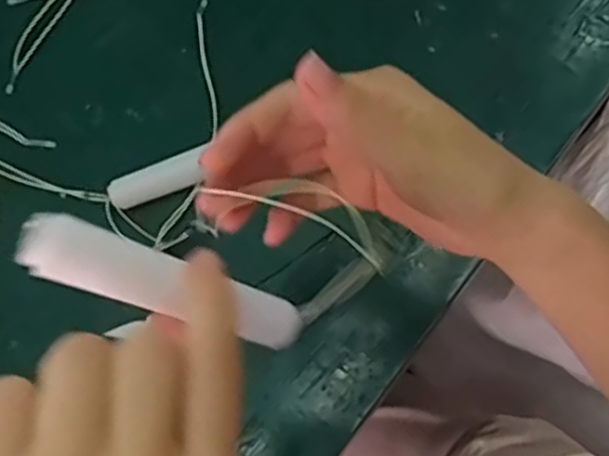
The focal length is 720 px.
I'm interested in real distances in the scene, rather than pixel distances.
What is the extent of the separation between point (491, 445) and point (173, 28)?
1.317 ft

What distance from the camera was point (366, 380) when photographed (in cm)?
37.5

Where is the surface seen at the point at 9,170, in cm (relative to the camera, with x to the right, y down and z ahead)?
(-17.6, -3.4, 45.2)

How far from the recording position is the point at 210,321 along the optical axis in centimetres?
21.6

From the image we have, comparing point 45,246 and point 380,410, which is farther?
point 380,410

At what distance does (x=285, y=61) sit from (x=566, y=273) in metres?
0.236

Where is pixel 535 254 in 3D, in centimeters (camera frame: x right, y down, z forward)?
(9.5, 1.1, 29.0)

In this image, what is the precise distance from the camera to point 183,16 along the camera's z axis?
1.589ft

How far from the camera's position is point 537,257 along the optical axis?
0.291 metres

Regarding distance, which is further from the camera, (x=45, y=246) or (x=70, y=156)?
(x=70, y=156)

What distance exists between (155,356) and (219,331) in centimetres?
2.1

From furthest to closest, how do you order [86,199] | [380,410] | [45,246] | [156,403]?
[380,410]
[86,199]
[45,246]
[156,403]

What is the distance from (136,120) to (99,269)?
0.250 metres

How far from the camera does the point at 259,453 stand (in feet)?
1.198

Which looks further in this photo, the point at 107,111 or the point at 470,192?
the point at 107,111

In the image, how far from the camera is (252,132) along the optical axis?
278 mm

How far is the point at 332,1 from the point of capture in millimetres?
478

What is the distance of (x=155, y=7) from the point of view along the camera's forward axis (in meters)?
0.490

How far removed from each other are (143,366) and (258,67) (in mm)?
287

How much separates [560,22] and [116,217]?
30.1cm

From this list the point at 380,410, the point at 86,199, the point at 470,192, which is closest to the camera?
the point at 470,192

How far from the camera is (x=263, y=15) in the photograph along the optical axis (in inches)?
18.93

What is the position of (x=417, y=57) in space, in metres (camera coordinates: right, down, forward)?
(0.072, -0.108, 0.460)
